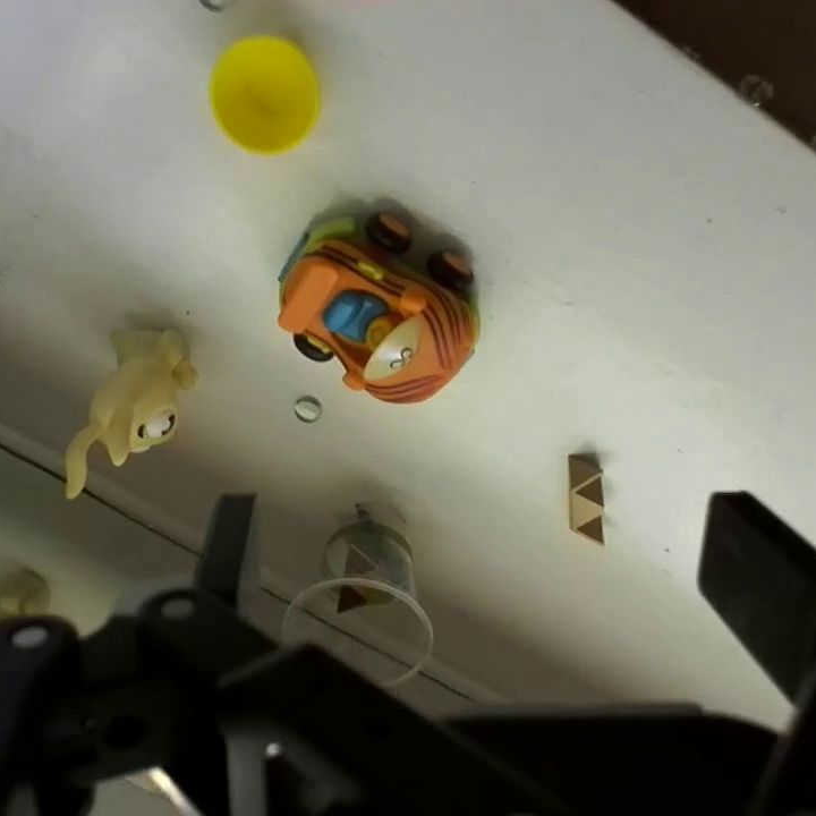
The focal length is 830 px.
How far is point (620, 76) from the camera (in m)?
0.429
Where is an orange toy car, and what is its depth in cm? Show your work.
Location: (376, 315)
Edges: (294, 252), (467, 359)
Size in pixels = sqrt((467 - 294)^2 + (359 - 252)^2) = 203 px
Real size: about 11.6 cm
Depth = focal length * real size / size in pixels = 830 * 11.6 / 203 = 47.4 cm
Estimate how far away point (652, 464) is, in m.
0.553
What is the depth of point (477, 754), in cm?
7.8
